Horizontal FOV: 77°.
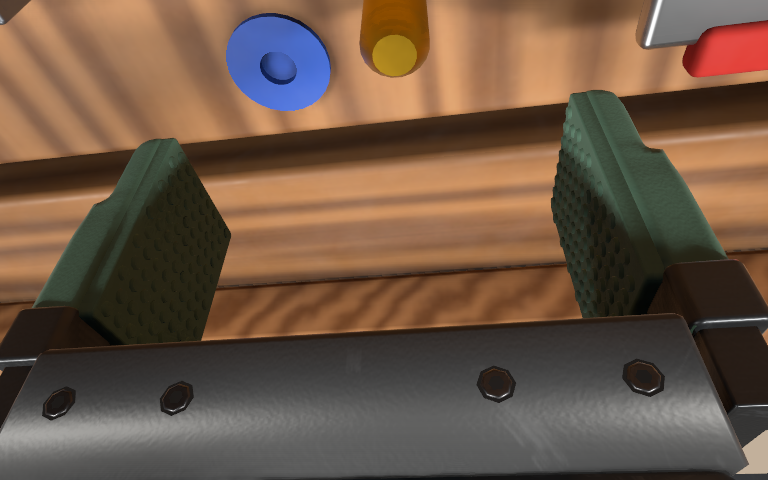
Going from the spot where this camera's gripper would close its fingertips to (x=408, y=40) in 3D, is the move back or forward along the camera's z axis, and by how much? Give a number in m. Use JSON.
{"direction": "forward", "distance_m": 0.039}

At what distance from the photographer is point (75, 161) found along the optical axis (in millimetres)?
375

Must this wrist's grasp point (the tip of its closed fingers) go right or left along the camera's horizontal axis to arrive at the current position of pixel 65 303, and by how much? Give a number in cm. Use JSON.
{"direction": "left", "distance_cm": 5.6}

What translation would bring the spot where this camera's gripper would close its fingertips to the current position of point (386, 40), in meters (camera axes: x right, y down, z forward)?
(0.003, -0.052, 0.039)

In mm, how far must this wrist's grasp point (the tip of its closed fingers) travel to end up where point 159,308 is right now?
62

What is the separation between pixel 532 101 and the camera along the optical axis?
283mm

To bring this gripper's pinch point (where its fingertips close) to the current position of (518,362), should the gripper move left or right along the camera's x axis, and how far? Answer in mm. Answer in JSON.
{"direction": "right", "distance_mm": 20}

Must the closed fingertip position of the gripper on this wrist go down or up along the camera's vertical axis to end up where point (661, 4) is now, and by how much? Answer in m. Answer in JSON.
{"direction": "up", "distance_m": 0.065}

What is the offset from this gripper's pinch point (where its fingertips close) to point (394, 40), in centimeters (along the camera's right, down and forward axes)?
(0.6, -5.2, 3.9)

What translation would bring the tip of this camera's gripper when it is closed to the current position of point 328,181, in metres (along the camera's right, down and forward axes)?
(-0.036, -0.023, 0.204)

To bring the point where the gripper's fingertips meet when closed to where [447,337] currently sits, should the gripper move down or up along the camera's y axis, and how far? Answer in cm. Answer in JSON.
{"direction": "down", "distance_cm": 3.1}

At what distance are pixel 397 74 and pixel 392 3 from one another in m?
0.024

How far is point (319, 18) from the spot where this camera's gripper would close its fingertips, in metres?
0.154

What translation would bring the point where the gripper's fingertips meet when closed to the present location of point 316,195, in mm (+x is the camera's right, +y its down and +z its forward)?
(-46, -14, 215)

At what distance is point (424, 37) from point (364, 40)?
0.022 meters

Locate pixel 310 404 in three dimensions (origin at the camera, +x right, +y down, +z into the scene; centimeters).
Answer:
(-1.0, 2.2, 6.3)

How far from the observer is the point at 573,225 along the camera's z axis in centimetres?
11.5

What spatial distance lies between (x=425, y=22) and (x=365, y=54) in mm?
24

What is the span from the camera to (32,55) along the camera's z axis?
0.870 ft

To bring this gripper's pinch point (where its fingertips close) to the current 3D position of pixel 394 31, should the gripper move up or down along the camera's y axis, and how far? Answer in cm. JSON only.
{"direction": "up", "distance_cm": 5.4}
